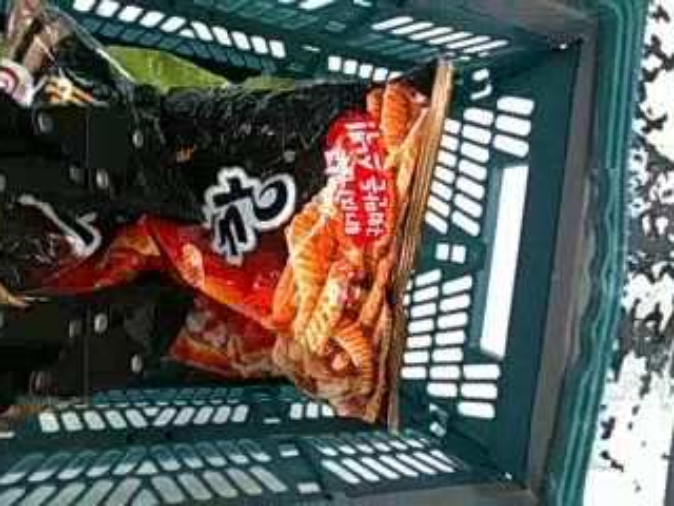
Looking at the point at (635, 344) and the point at (595, 397), what sits nearer the lens is the point at (595, 397).
The vector from the point at (635, 344) to the point at (639, 403) has a length of 21 centimetres.
From the viewpoint of this photo, the point at (658, 376) is 156 centimetres away.
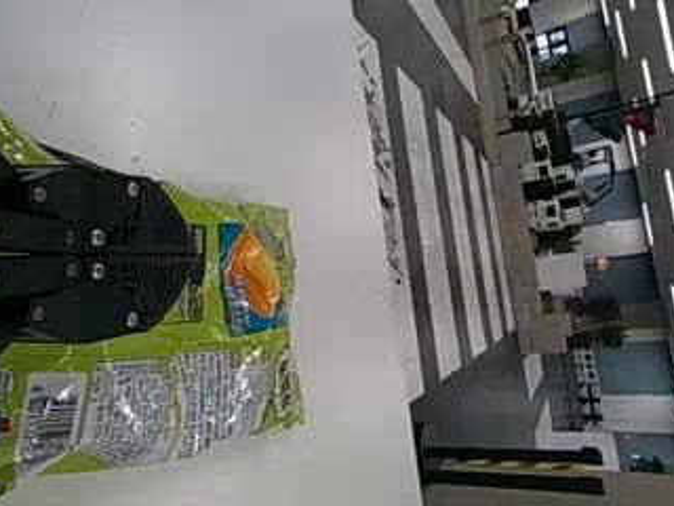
Looking at the green bag at (131, 405) and the point at (525, 254), what sits nearer the lens is the green bag at (131, 405).
The vector from the green bag at (131, 405) to the point at (220, 66) has a length of 28 centimetres.
From the viewpoint of this photo, the point at (439, 20) is 487 centimetres away.
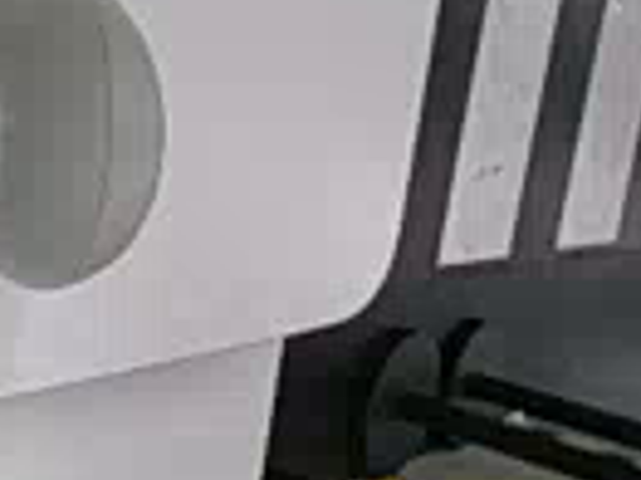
Looking at the point at (614, 154) and the point at (217, 443), what sits nearer the lens is the point at (217, 443).
The vector from the point at (300, 428) to the point at (452, 262) has a length of 61 centimetres.
From the viewpoint of this photo, the point at (296, 217) is 41 centimetres away.
